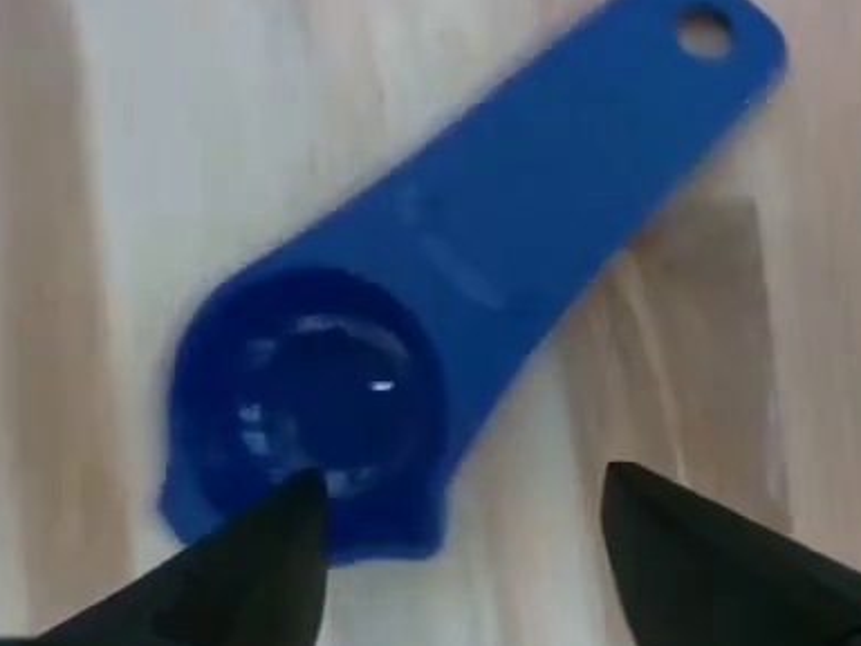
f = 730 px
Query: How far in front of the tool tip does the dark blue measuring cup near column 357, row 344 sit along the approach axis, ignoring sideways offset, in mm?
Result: ~29 mm
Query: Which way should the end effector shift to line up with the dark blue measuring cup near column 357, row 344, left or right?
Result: Left
